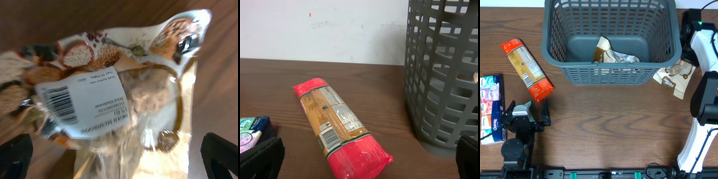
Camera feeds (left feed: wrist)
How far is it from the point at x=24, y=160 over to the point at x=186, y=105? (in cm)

Approx. 14.0 centimetres.

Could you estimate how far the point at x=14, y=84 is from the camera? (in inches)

Approx. 5.5 inches.

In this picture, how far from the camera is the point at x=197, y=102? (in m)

Approx. 0.163 metres.

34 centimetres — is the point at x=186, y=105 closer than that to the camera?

Yes.

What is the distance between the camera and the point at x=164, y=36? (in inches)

Approx. 5.4 inches.

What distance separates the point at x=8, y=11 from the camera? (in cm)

Approx. 13.0 centimetres.

